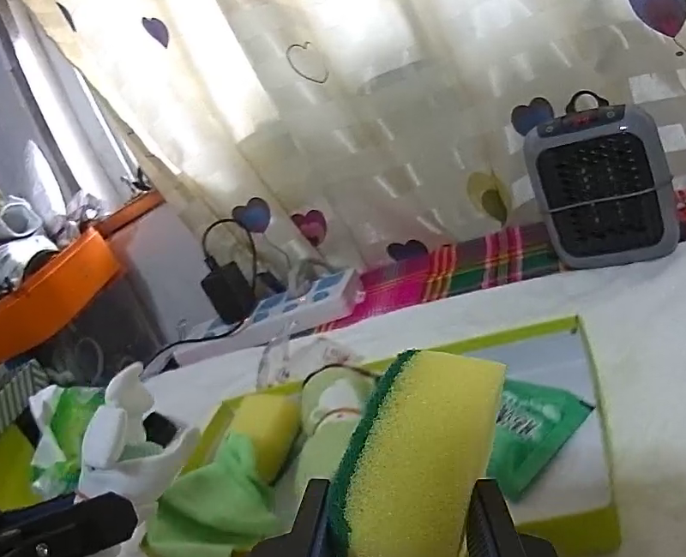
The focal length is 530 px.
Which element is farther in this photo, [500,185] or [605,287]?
[500,185]

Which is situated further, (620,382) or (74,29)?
(74,29)

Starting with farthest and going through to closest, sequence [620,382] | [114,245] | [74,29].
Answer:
1. [114,245]
2. [74,29]
3. [620,382]

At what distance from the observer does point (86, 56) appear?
57.0 centimetres

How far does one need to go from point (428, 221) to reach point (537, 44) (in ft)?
0.784

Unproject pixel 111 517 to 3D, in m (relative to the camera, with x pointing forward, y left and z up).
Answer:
(0.162, 0.086, -0.082)

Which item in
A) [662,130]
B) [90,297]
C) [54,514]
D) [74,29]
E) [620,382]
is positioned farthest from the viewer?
[90,297]

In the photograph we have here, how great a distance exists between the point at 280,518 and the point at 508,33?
0.466m

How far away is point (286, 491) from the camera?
0.318 metres

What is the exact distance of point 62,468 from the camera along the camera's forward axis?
482mm

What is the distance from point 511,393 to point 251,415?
0.571 ft

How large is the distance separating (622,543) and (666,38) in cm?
48.1

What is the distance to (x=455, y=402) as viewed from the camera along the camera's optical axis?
0.112 meters

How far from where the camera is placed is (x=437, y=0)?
0.474 metres

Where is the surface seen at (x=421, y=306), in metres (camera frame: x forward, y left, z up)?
(0.491, -0.073, -0.026)

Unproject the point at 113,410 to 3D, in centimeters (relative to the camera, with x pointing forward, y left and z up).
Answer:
(18.1, 8.7, -4.7)

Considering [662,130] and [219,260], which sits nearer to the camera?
[662,130]

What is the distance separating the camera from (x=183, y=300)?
78.0 centimetres

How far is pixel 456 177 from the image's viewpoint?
22.51 inches

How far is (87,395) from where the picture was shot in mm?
556

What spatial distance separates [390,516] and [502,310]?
0.352 meters

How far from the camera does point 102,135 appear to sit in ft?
2.646

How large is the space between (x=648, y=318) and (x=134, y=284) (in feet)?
2.345
